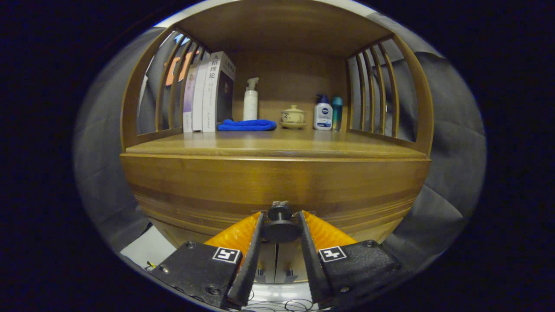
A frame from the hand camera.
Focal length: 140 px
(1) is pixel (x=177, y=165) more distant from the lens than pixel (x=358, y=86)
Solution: no
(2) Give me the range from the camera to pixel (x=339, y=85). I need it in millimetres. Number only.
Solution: 421
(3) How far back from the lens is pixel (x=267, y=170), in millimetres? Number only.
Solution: 128
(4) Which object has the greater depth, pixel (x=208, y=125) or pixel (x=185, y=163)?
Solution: pixel (x=208, y=125)
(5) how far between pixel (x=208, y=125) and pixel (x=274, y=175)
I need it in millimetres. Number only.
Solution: 273
